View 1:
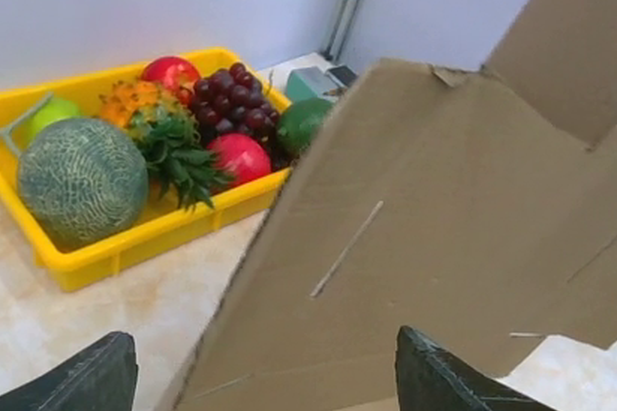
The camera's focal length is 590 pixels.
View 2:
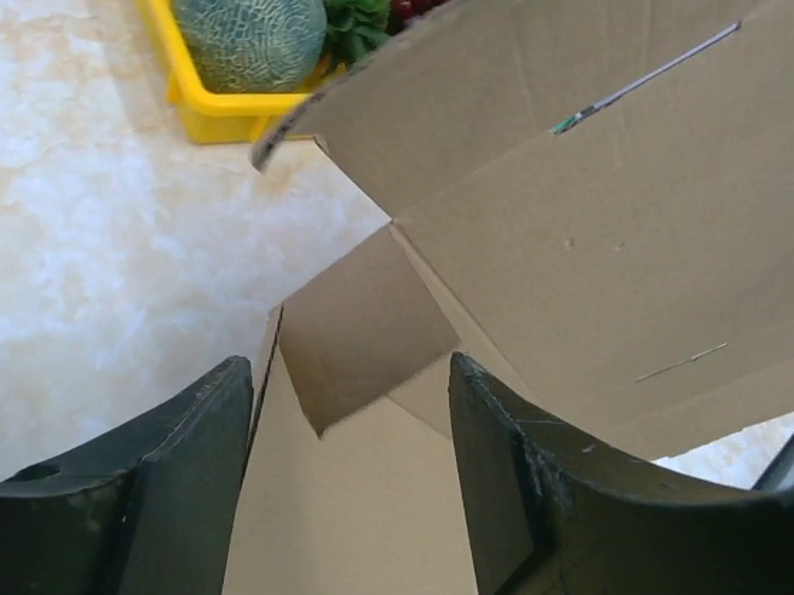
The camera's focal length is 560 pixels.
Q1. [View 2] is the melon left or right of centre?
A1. left

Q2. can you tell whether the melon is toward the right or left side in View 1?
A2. left

